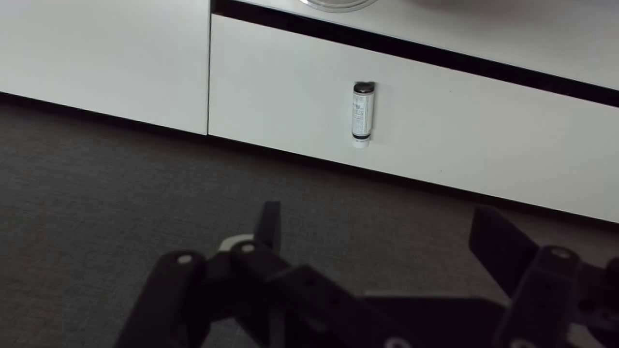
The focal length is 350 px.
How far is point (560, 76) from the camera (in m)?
0.397
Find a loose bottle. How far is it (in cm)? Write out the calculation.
Location: (362, 112)
Endpoints: (360, 148), (364, 82)
Apparent size = sqrt((364 - 360)^2 + (148 - 82)^2) = 66 px
Actual size: about 8.1 cm
Depth = focal length * actual size / apparent size = 350 * 8.1 / 66 = 43.0 cm
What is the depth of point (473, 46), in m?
0.386
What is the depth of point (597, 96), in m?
0.406
